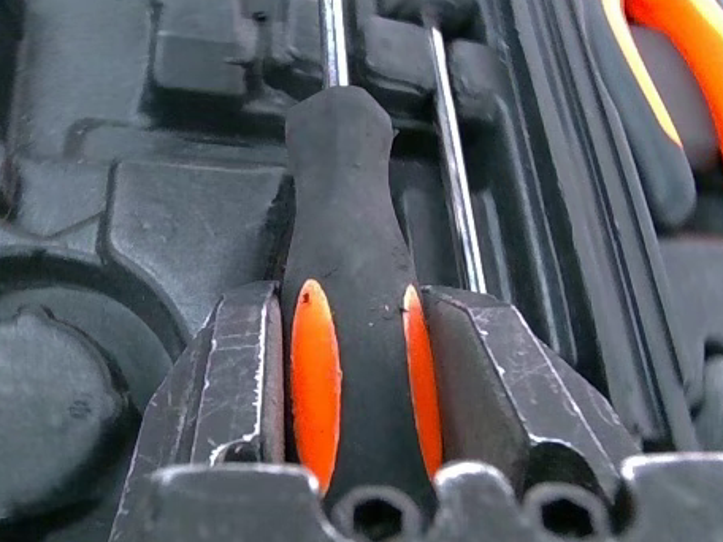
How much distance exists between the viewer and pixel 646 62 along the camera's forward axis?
6.93 inches

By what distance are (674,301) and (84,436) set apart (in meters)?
0.115

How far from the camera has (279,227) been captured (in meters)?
0.117

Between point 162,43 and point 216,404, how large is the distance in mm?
97

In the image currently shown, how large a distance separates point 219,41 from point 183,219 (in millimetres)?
47

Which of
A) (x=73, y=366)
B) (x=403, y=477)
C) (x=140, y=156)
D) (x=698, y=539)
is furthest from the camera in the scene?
(x=140, y=156)

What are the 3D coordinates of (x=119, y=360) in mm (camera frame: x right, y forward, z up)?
(-42, 106, -16)

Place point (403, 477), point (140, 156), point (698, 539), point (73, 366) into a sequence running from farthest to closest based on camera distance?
point (140, 156) > point (73, 366) > point (403, 477) > point (698, 539)

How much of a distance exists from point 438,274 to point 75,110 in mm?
88

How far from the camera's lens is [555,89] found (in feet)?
0.498

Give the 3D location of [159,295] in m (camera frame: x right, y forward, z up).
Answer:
(-0.035, 0.105, -0.004)

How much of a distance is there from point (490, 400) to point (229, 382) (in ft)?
0.097

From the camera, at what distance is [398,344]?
0.293ft

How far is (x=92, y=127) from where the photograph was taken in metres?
0.134

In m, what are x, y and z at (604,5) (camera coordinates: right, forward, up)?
(0.063, 0.170, 0.070)

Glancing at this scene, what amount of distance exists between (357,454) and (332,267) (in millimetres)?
30

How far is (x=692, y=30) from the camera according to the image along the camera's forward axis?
0.181m

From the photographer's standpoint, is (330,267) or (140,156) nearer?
(330,267)

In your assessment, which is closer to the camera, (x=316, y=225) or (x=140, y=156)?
(x=316, y=225)

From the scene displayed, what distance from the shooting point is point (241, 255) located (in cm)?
11.3

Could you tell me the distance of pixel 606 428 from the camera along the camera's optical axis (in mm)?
67

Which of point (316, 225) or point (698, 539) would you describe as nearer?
point (698, 539)

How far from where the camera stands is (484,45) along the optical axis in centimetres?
15.8
